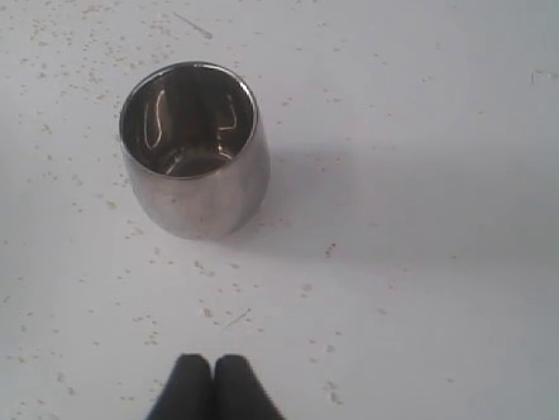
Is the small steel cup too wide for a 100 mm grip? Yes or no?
no
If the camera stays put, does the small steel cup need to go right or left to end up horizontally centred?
right
